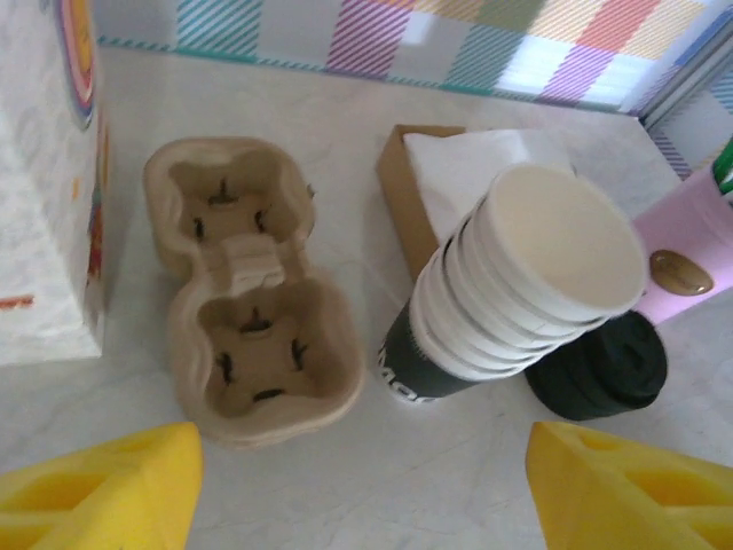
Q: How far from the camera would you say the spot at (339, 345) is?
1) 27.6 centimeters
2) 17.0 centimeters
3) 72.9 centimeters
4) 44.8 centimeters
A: 1
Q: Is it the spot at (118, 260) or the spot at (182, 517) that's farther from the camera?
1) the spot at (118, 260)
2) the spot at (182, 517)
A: 1
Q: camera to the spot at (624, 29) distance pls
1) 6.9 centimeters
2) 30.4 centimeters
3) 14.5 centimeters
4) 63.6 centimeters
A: 4
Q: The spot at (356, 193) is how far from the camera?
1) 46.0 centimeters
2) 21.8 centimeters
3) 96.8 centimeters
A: 1
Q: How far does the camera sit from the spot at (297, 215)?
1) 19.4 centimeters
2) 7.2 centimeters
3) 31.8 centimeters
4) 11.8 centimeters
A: 3
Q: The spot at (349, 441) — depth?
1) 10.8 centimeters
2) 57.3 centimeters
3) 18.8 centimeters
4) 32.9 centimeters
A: 4
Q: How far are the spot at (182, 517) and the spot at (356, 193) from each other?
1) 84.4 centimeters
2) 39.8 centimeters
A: 2
